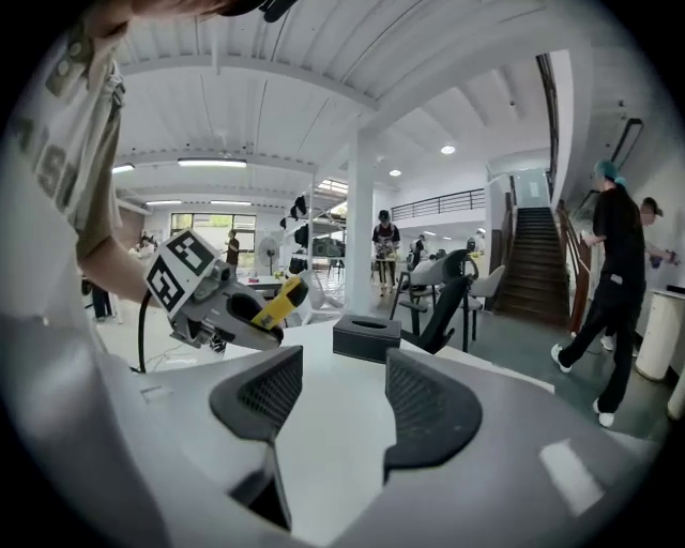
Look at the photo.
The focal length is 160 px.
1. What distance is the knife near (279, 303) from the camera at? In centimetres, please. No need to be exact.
19 centimetres
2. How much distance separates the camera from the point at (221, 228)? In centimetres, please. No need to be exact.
402 centimetres
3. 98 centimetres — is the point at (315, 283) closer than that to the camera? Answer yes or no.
no
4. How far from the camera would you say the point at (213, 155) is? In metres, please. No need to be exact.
2.02 metres
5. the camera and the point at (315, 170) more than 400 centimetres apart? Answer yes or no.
no
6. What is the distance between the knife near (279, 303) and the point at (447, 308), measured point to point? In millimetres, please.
695 millimetres
